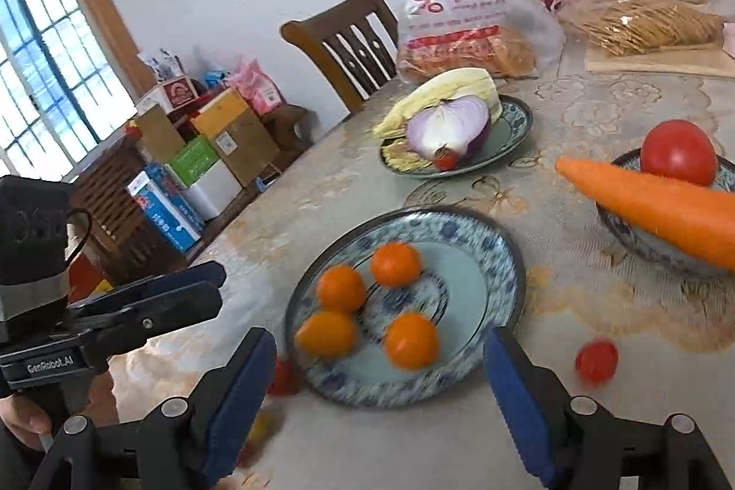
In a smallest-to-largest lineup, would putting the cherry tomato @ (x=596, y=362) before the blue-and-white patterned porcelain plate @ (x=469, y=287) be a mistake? no
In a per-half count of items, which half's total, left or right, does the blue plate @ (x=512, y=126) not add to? left
